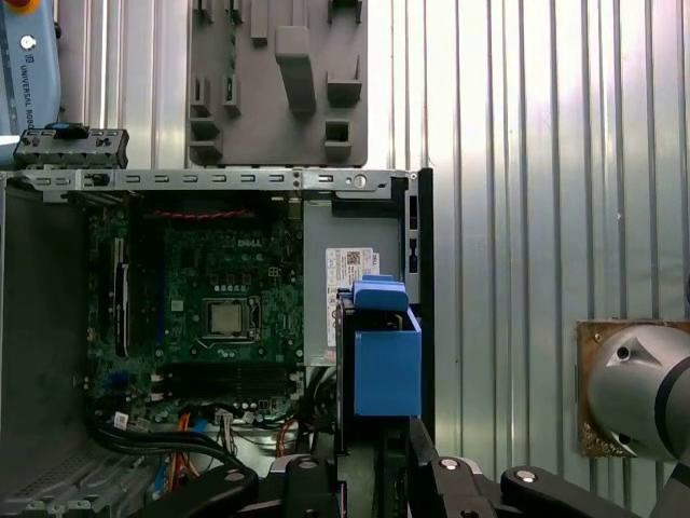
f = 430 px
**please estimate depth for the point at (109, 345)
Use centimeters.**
Roughly 47.1 centimeters from the viewpoint.

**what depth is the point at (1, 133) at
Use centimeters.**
It's roughly 46.0 centimeters from the lens.

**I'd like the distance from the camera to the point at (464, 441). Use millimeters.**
The depth is 498 millimeters.

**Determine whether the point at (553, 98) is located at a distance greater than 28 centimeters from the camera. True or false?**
True

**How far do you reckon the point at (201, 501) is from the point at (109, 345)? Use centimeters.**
It's about 44.5 centimeters.

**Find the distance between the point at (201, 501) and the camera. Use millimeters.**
Approximately 93 millimeters.

